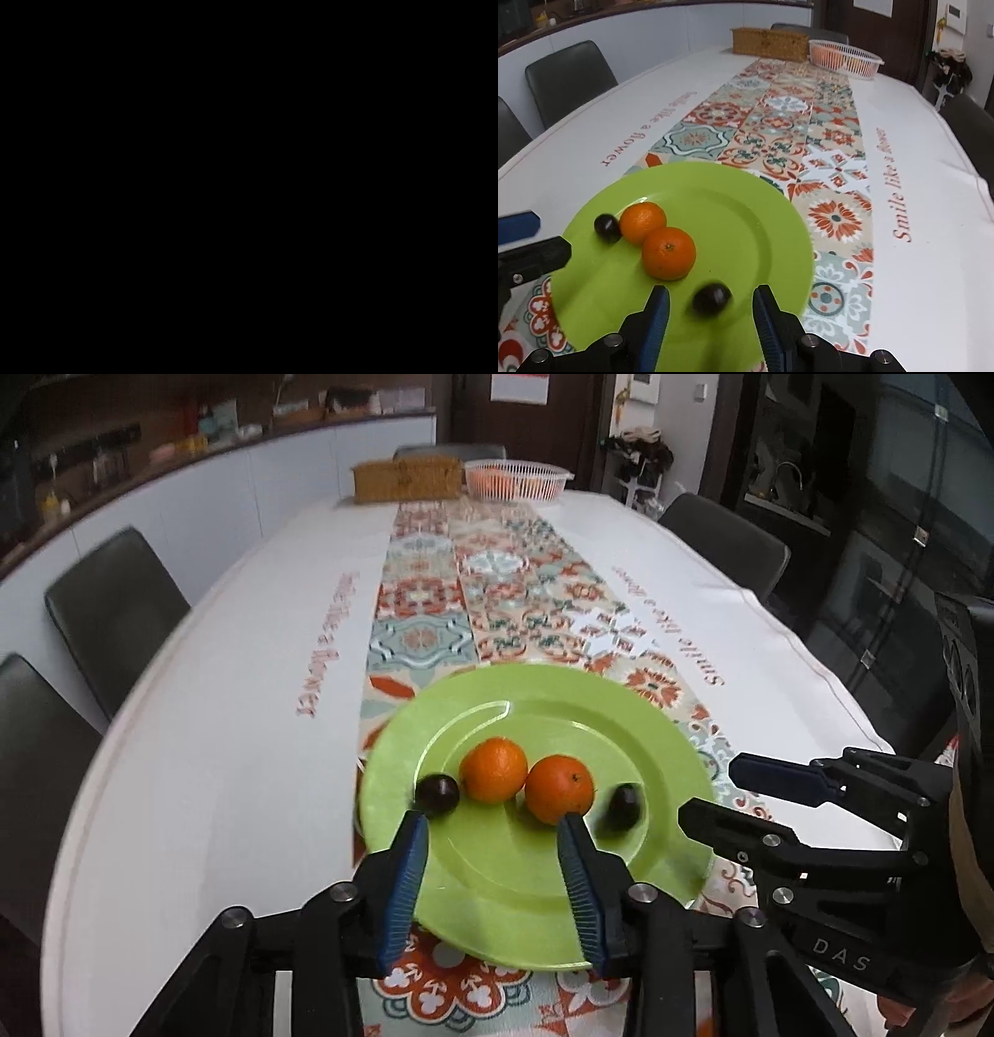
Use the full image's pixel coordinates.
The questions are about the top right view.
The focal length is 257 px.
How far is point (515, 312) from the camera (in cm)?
17.9
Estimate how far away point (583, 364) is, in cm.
6.5
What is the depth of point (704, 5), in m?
1.325
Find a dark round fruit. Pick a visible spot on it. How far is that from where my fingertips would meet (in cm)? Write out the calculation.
Where the fingertips would meet: at (713, 293), depth ≈ 12.9 cm
Dark round fruit: at (711, 299), depth ≈ 16.3 cm
Forward = object depth - fingertip depth = 16.3 - 12.9 = 3.4 cm
Right of the fingertips ≈ -0.1 cm
Down from the fingertips ≈ 1.4 cm
Straight-line distance = √(forward² + right² + down²) = √(3.4² + (-0.1)² + 1.4²) = 3.7 cm
